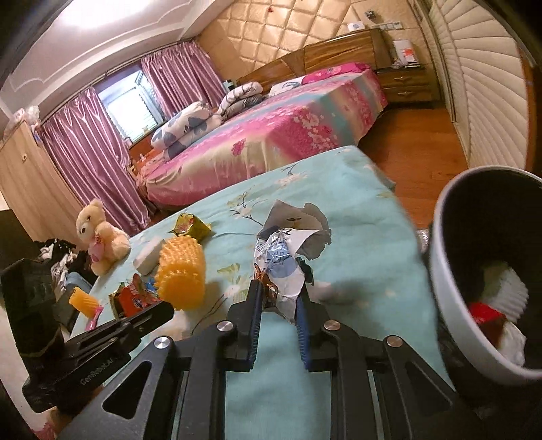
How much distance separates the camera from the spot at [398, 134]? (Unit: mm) 1087 mm.
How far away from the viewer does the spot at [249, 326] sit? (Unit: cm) 7.7 cm.
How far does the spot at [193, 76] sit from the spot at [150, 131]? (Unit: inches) 40.7 in.
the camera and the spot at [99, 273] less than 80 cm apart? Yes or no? Yes.
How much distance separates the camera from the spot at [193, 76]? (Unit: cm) 218.2 cm.
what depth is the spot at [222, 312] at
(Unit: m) 0.185 m.
